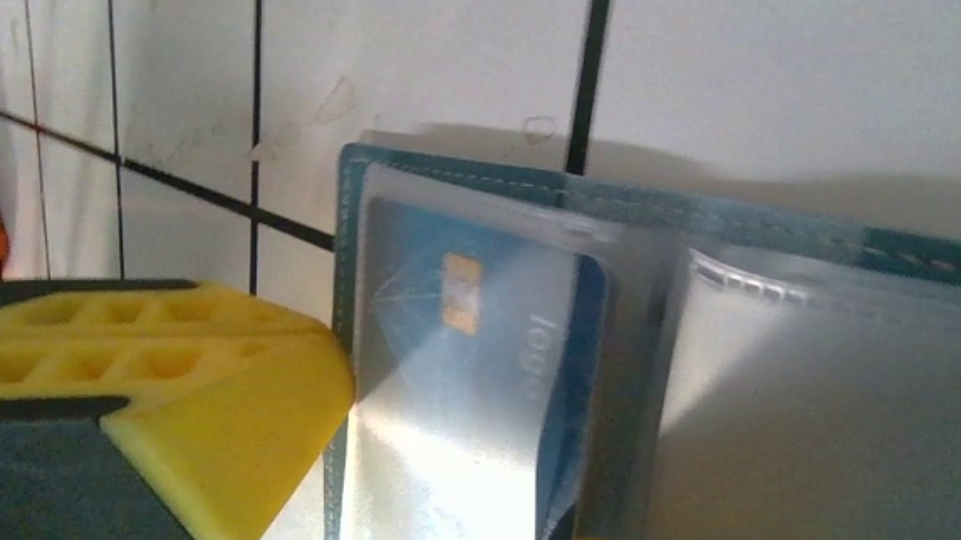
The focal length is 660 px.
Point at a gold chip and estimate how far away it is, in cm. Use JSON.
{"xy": [460, 294], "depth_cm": 10.6}
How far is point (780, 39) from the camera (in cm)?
7.6
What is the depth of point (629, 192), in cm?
9.1
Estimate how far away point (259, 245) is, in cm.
16.7
